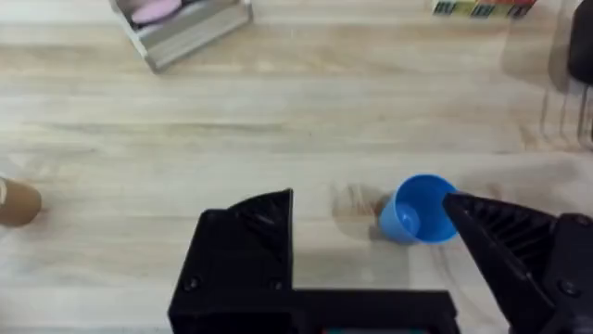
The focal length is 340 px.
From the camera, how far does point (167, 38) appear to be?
532 millimetres

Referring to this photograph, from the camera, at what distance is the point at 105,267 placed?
1.468 feet

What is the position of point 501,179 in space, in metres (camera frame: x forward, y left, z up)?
(0.480, -0.295, -0.013)

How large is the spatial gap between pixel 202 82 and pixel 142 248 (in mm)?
266

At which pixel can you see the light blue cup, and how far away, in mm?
[418,209], 451 mm

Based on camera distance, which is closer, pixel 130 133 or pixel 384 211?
pixel 384 211

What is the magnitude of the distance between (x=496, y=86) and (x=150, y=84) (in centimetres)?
54.5

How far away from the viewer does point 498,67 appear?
1.765ft

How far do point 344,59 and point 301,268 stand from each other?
332 millimetres

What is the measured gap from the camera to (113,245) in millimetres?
456

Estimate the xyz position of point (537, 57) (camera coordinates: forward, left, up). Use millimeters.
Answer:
(544, -393, 183)

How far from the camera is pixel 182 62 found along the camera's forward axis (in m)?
0.552

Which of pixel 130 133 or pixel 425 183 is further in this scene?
pixel 130 133

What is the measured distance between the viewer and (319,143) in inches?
19.68

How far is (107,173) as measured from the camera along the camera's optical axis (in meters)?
0.490

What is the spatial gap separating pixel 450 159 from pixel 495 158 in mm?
65

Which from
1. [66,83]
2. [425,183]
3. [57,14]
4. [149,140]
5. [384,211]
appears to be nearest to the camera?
[425,183]

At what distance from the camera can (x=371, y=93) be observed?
0.526m

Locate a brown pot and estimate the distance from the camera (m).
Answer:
(14,201), 0.426 m
